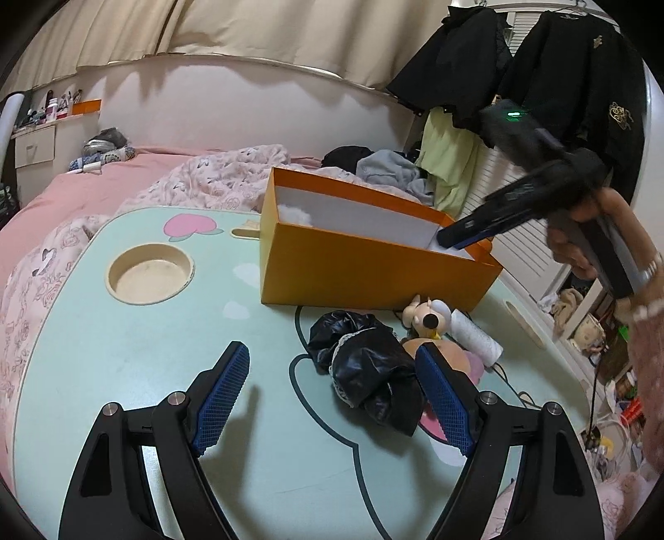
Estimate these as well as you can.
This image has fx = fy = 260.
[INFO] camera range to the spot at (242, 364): 0.104 metres
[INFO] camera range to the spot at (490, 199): 0.163 metres
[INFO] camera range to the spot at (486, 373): 0.198 metres
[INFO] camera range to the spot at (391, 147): 1.389 metres
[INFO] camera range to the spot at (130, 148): 0.897 metres
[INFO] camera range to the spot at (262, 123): 1.145 metres
